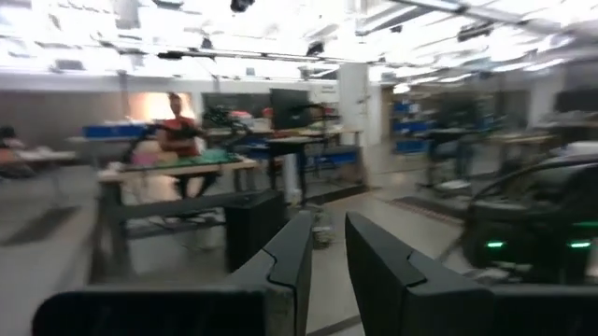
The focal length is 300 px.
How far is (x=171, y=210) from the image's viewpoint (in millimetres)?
2533

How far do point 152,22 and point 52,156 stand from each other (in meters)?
2.532

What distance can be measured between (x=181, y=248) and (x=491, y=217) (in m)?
3.056

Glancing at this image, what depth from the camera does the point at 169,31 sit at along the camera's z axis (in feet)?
14.421

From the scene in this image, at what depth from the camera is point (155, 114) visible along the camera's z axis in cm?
468.3

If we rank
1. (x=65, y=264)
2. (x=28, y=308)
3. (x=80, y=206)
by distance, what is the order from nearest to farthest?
(x=28, y=308)
(x=65, y=264)
(x=80, y=206)

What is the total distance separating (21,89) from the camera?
14.078 feet

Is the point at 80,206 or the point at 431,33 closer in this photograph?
the point at 80,206

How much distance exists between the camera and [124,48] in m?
4.356

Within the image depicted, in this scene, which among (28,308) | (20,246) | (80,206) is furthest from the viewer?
(80,206)

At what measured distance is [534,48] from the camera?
4555 mm

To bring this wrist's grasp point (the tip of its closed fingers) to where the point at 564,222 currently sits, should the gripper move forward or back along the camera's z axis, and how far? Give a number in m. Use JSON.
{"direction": "forward", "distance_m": 0.204}

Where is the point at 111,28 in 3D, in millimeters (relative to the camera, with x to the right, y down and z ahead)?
(-2675, -2008, 4216)

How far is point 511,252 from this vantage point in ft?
1.106

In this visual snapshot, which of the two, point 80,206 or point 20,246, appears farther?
point 80,206

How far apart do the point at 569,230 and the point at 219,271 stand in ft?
8.206

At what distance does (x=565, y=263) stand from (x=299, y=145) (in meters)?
3.176

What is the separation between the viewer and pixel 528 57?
4.611m

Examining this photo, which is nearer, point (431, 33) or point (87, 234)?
point (87, 234)

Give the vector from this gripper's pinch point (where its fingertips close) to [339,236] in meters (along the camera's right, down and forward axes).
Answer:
(0.386, 0.666, 3.050)

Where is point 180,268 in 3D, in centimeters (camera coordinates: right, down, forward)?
(-102.7, 82.9, 256.0)

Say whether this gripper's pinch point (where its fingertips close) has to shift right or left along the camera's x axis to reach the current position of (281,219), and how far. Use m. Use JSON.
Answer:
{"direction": "left", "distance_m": 0.189}

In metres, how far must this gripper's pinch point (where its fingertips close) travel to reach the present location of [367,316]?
0.036

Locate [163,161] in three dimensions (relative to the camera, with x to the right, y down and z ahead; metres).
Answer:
(-1.290, -0.084, 2.826)

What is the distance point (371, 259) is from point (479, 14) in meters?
5.318

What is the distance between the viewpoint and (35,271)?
8.316ft

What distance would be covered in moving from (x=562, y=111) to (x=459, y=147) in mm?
1785
